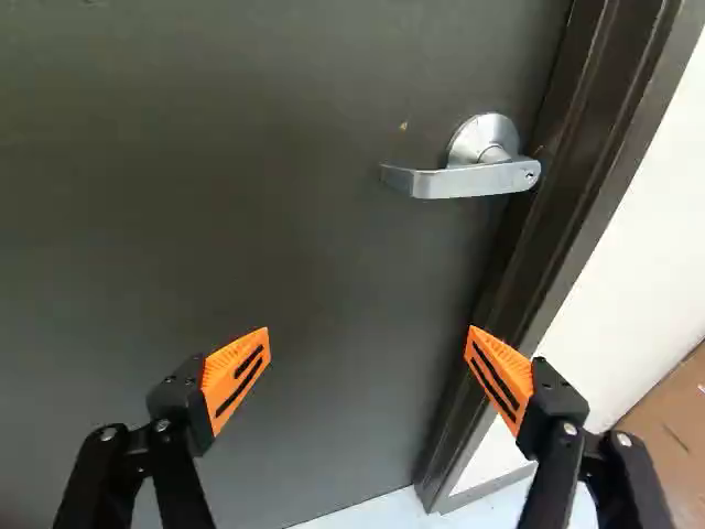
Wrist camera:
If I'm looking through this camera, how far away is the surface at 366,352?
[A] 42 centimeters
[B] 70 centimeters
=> [A] 42 centimeters
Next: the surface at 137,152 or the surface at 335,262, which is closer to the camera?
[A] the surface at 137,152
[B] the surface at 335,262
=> [A] the surface at 137,152
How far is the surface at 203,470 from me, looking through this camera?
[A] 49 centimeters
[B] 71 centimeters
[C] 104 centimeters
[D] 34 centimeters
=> [A] 49 centimeters
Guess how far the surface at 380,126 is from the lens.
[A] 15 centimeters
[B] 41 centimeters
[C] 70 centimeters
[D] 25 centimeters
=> [D] 25 centimeters
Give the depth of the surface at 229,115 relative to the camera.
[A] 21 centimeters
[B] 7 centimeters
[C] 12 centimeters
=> [A] 21 centimeters
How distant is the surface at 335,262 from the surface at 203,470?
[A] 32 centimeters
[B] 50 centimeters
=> [B] 50 centimeters
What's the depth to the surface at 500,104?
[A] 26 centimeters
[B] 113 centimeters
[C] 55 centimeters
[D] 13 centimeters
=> [A] 26 centimeters
